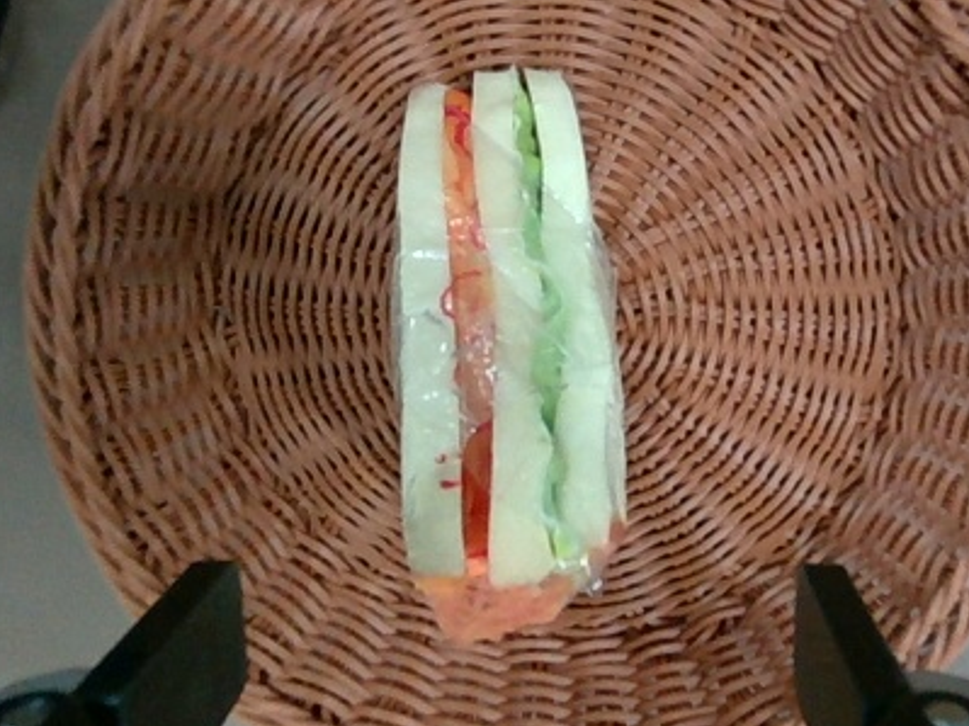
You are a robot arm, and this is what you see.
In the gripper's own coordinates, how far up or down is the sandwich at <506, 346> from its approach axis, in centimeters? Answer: Up by 2.8 centimeters
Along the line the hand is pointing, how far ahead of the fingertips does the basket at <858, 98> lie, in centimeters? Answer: 13.7 centimeters
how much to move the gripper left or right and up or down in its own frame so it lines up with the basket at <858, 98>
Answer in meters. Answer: Right by 0.092 meters, then up by 0.086 meters
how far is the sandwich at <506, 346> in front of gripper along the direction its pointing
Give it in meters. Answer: 0.058 meters
